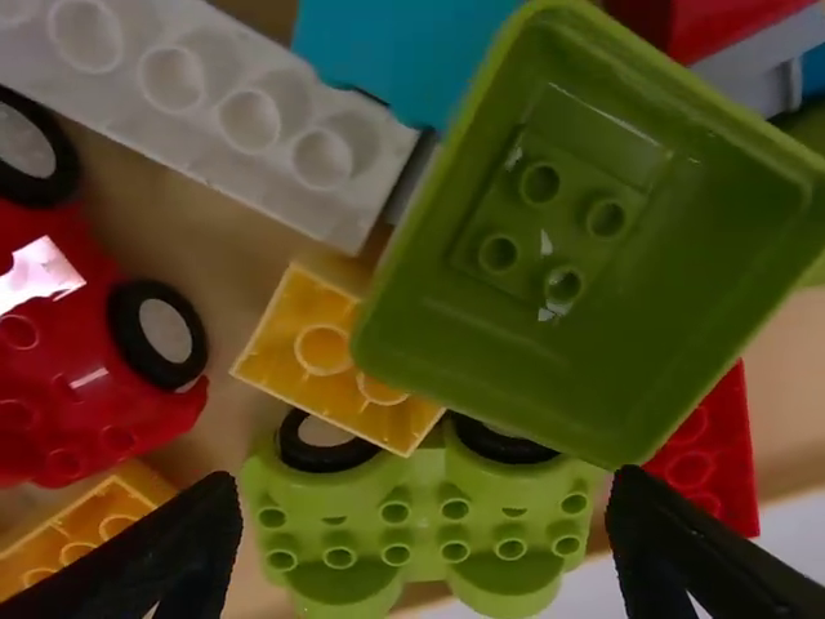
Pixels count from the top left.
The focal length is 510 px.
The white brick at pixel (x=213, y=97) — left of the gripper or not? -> Yes
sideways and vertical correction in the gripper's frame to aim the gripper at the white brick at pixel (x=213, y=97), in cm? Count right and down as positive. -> (-4.4, -6.7)
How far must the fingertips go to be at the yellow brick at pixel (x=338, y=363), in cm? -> 3.8
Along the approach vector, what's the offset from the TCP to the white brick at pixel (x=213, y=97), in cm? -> 4.2
